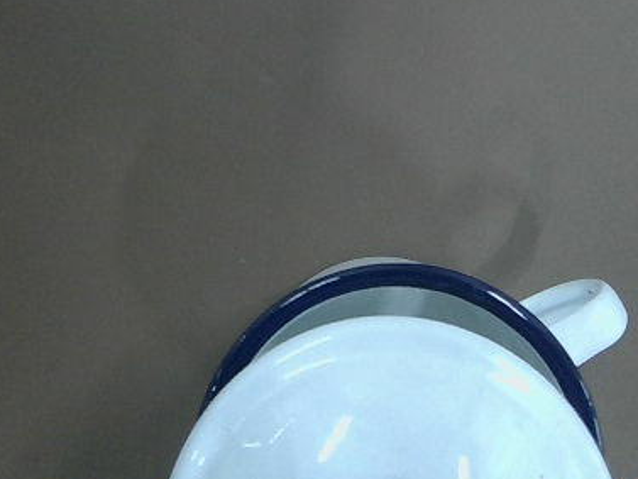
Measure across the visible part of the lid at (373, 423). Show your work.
Real span ≈ 8.0 cm
Opposite edges: (197, 423), (583, 423)
Span in the image = 583 - 197 = 386 px
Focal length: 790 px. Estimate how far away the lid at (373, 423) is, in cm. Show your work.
Distance from the camera = focal length * real span / span in the image = 790 * 8.0 / 386 = 16.4 cm
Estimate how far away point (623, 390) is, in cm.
30.5
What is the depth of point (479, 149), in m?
0.311
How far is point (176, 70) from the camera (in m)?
0.314
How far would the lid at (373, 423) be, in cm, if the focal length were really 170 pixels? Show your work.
Distance from the camera = focal length * real span / span in the image = 170 * 8.0 / 386 = 3.5 cm
